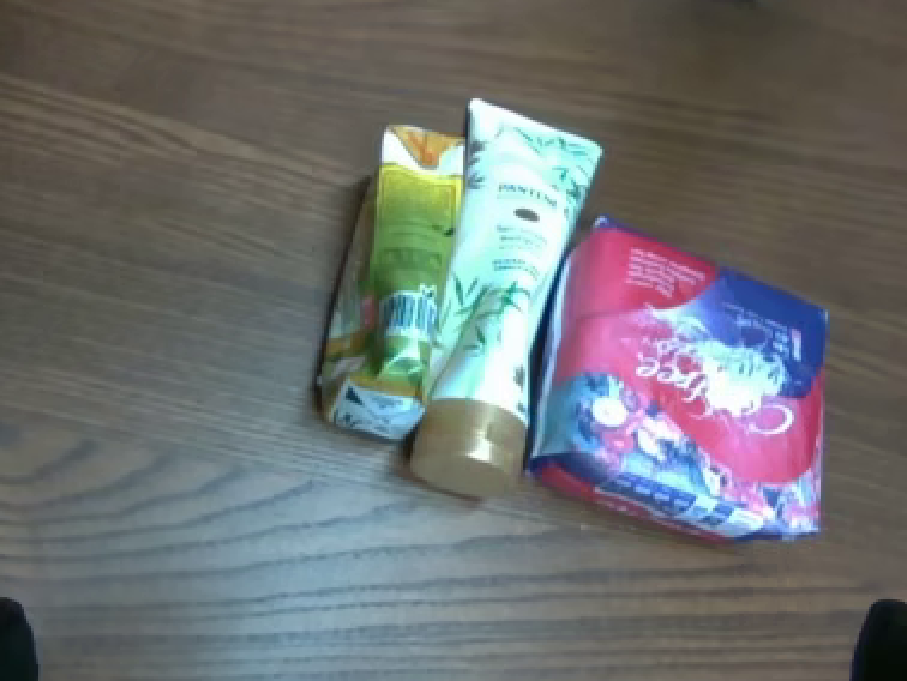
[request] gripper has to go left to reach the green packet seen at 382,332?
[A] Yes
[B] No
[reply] A
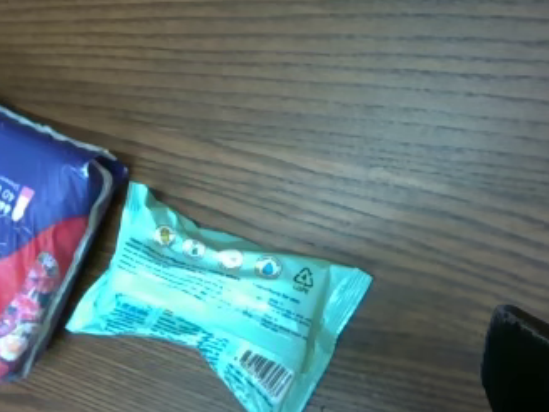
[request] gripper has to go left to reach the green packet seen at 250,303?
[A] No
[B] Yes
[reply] A
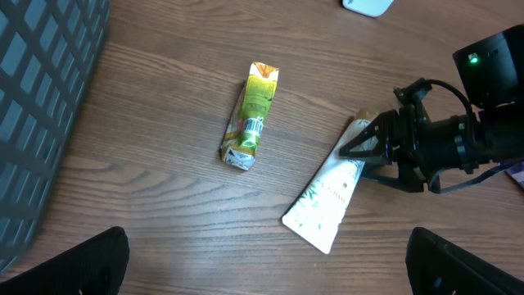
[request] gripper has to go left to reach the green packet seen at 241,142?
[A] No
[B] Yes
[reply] B
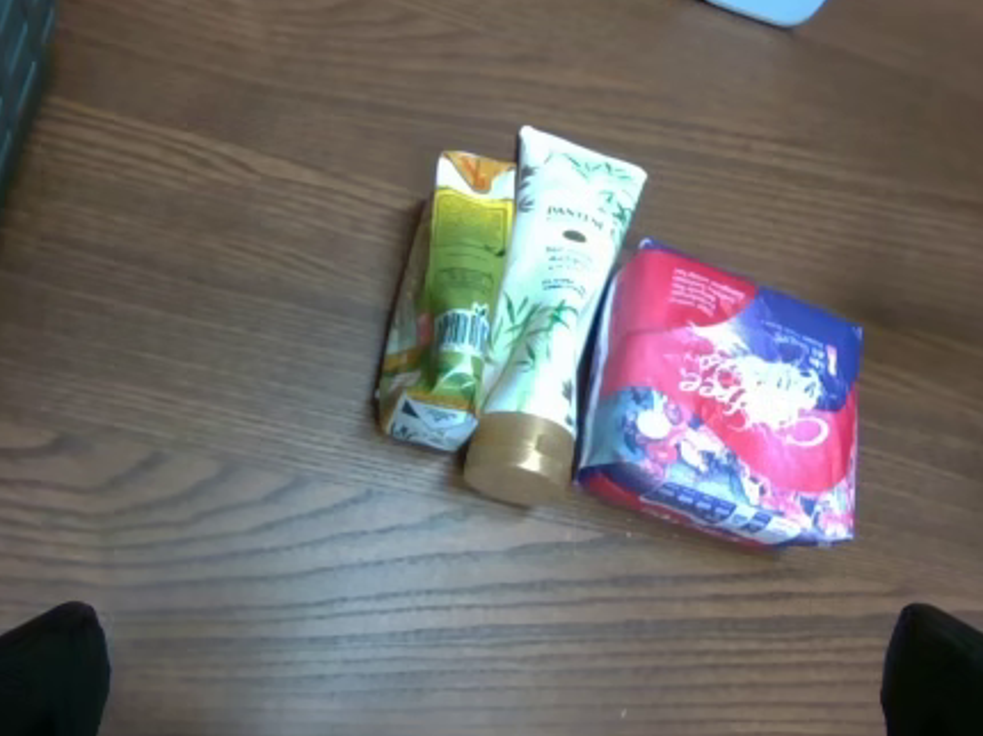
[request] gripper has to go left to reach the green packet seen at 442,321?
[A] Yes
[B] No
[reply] A
